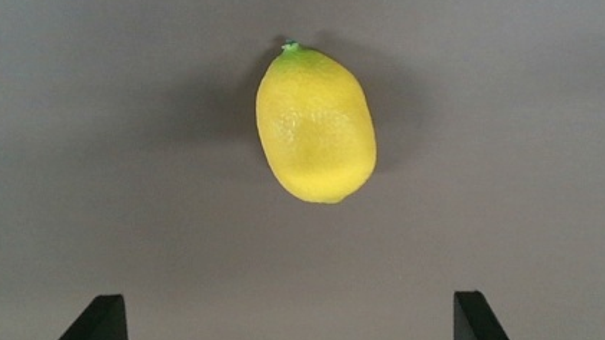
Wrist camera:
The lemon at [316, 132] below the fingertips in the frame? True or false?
False

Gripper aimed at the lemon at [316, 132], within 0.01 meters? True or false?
False

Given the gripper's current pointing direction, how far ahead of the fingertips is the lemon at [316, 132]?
13.1 centimeters

